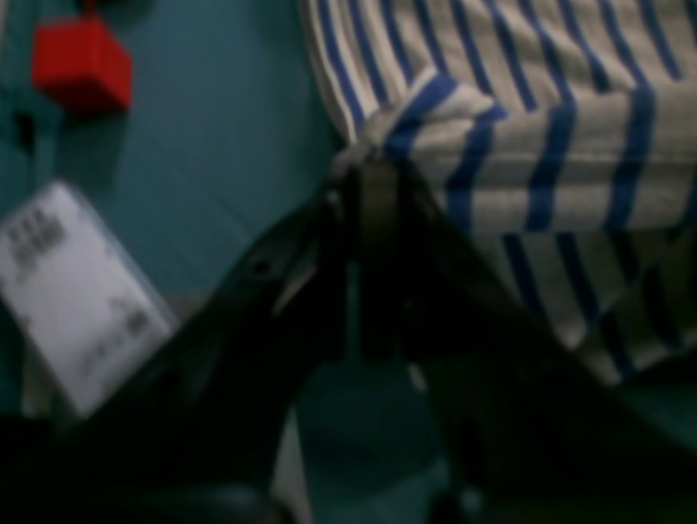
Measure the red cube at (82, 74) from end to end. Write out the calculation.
Actual size ≈ 4.6 cm
Endpoints: (82, 19), (82, 115)
Size in pixels = 115 - 19 = 96 px
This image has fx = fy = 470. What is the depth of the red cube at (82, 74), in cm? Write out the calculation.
Depth = focal length · actual size / size in pixels = 470 · 4.6 / 96 = 22.5 cm
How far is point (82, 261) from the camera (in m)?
0.201
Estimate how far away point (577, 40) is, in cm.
22.7
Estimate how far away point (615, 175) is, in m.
0.143
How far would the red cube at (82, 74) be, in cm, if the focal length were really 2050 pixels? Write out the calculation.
Depth = focal length · actual size / size in pixels = 2050 · 4.6 / 96 = 98.2 cm
